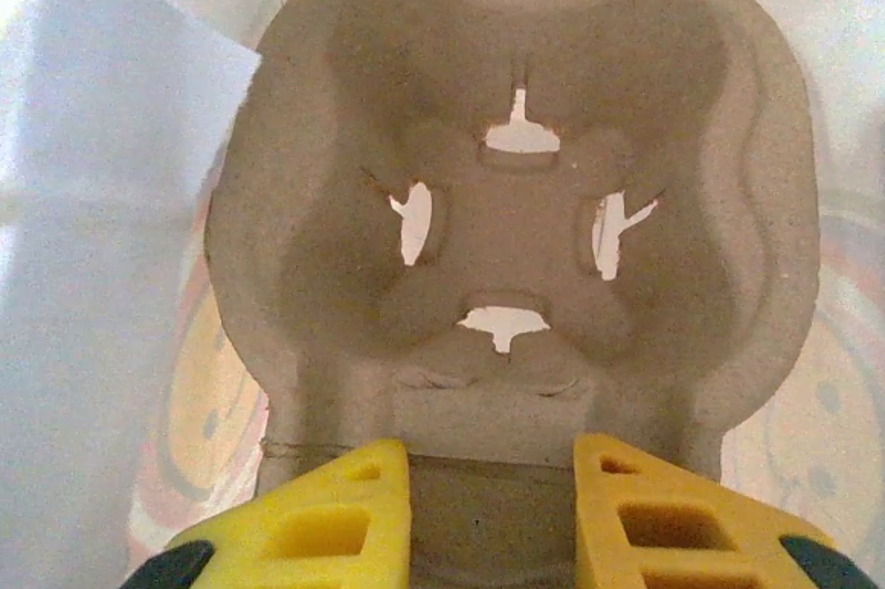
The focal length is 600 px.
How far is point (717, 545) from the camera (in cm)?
6.3
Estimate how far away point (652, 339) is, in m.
0.109
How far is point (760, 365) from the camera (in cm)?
8.9
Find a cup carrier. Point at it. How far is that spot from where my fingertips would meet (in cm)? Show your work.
Where the fingertips would meet: at (490, 475), depth ≈ 9.3 cm
Cup carrier: at (519, 217), depth ≈ 14.6 cm
Ahead = object depth − fingertip depth = 14.6 − 9.3 = 5.3 cm
Right of the fingertips ≈ 0.8 cm
Down from the fingertips ≈ -4.3 cm
Total distance = √(ahead² + right² + down²) = √(5.3² + 0.8² + (-4.3)²) = 6.9 cm
